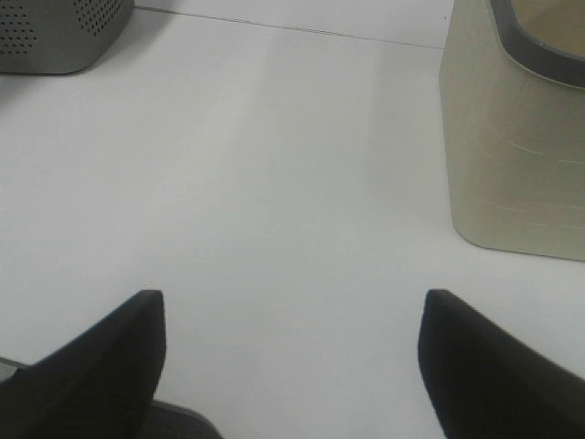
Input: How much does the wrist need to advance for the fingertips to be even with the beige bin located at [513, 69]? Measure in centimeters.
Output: About 14.8 cm along the axis.
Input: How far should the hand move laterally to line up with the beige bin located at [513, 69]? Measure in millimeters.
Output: About 119 mm right.
